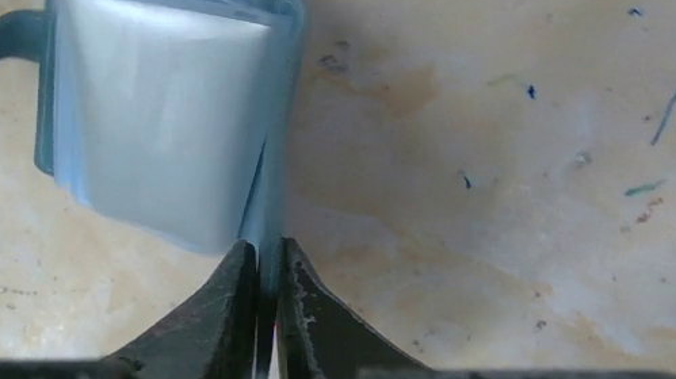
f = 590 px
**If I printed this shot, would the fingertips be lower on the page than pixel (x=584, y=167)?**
yes

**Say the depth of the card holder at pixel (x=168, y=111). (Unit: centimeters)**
16.1

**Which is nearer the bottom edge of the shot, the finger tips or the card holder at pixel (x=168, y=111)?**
the finger tips

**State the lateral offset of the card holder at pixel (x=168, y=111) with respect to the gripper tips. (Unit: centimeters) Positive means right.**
-2.7

